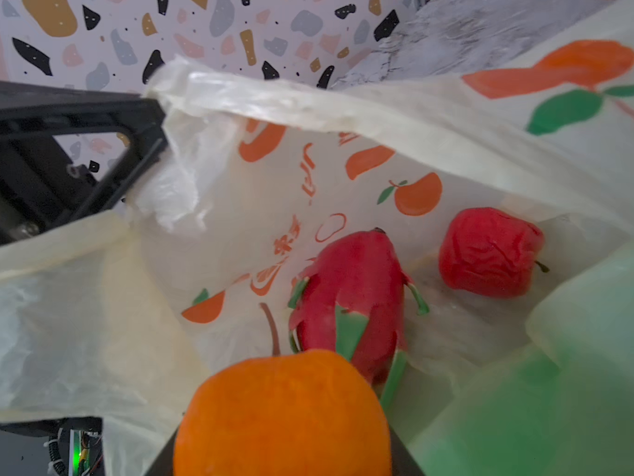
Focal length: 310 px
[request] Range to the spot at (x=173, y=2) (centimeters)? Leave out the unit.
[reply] 45.1
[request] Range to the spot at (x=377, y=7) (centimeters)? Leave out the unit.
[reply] 61.6
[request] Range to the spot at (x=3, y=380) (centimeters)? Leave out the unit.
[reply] 8.2
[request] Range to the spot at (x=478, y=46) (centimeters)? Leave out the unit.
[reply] 47.4
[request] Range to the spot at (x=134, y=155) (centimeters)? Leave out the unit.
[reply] 11.2
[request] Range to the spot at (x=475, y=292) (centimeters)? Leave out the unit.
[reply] 26.9
